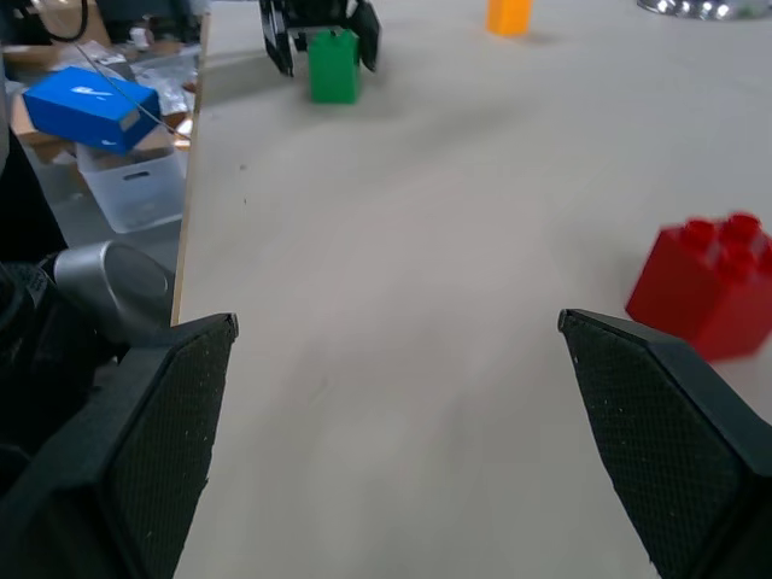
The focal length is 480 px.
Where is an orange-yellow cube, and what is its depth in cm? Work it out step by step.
Position in the image: (510, 23)
Edge pixels: (487, 17), (528, 17)
Apparent size = 528 - 487 = 41 px
True size ≈ 4.1 cm
Depth = focal length × true size / apparent size = 480 × 4.1 / 41 = 48.0 cm
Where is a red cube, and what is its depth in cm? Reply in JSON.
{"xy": [703, 288], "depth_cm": 16.2}
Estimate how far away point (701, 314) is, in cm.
16.5
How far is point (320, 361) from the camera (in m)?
0.179
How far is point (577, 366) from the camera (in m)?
0.100
